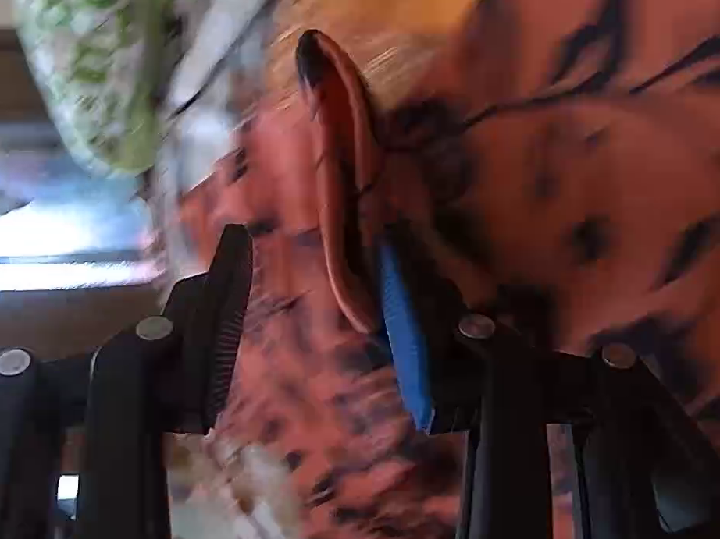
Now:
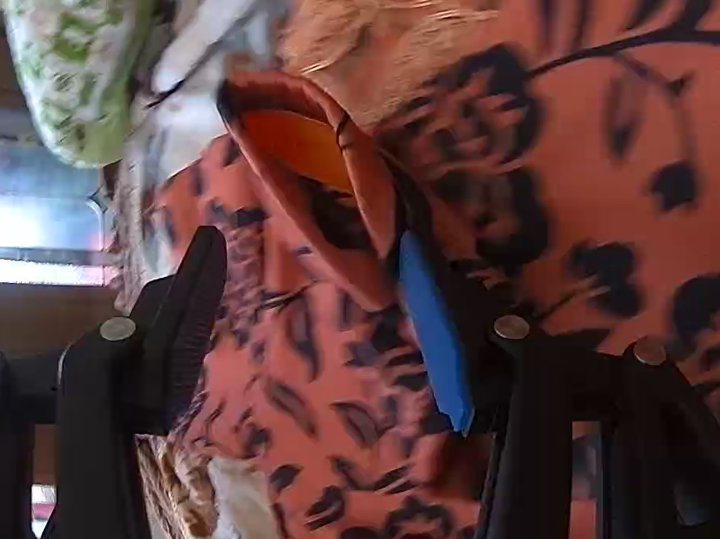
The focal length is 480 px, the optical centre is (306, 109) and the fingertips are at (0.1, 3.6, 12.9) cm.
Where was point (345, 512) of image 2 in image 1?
[339, 490]
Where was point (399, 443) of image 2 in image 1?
[380, 435]
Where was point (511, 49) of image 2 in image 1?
[442, 100]
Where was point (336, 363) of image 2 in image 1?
[329, 363]
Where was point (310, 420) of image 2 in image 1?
[313, 411]
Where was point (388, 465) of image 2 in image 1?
[372, 452]
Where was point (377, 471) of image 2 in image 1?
[364, 457]
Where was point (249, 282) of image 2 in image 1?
[263, 286]
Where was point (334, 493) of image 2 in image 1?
[330, 472]
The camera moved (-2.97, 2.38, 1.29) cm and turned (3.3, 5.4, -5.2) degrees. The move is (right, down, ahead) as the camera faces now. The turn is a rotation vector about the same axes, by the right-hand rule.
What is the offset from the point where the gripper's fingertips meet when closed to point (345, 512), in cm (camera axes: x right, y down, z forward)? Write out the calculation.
Match in image 1: (339, 490)
Lens distortion: too large to triangulate
Depth by eye ≈ 12.8 cm
Right of the camera ≈ 1.4 cm
Down from the camera ≈ 14.6 cm
Offset = (right, down, depth) - fingertips = (1.4, 14.6, 12.8) - (0.1, 3.6, 12.9) = (1.3, 11.0, -0.1) cm
Between the fingers? no
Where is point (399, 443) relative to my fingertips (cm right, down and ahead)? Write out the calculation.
Match in image 1: (380, 435)
Lens distortion: too large to triangulate
Depth by eye ≈ 12.3 cm
Right of the camera ≈ 2.9 cm
Down from the camera ≈ 10.6 cm
Offset = (right, down, depth) - fingertips = (2.9, 10.6, 12.3) - (0.1, 3.6, 12.9) = (2.8, 7.0, -0.6) cm
Between the fingers? no
